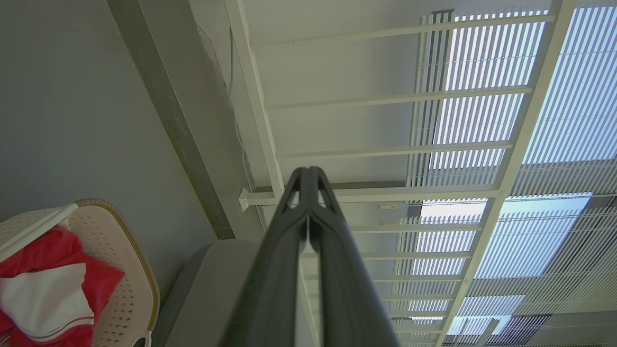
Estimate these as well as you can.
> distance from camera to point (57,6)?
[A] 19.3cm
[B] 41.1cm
[B]
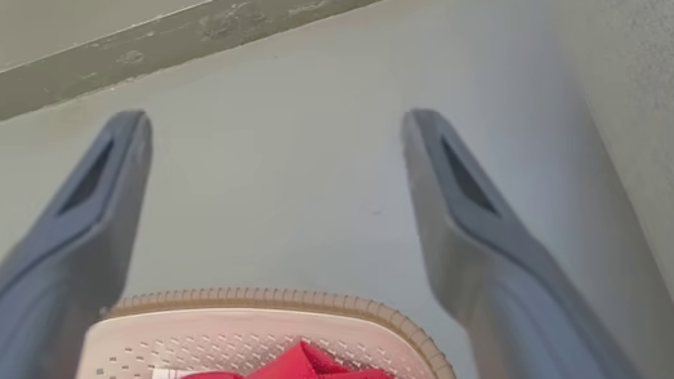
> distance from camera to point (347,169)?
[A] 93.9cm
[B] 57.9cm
[B]
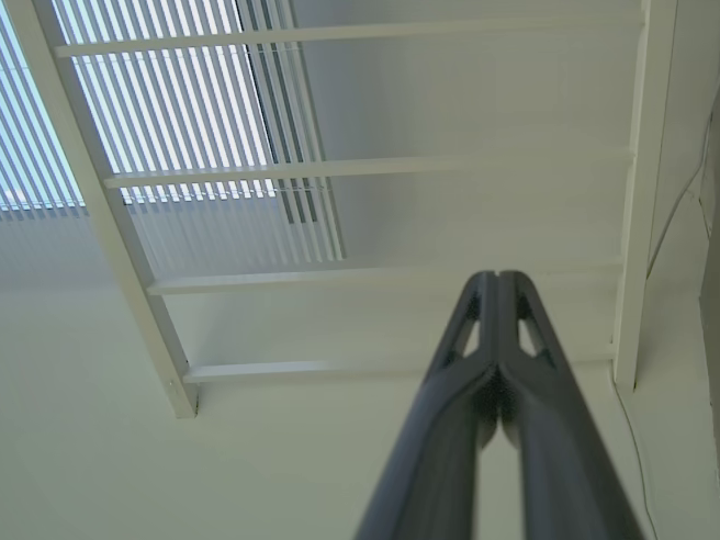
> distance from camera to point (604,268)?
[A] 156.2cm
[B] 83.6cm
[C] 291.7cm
[B]
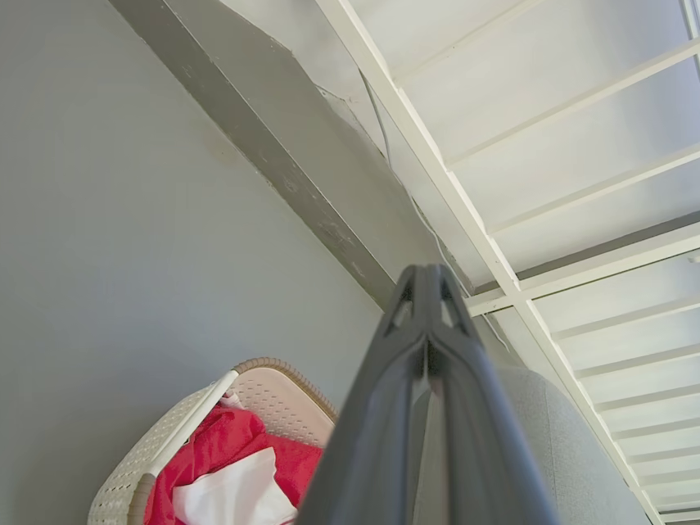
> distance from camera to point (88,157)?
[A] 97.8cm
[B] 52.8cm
[B]
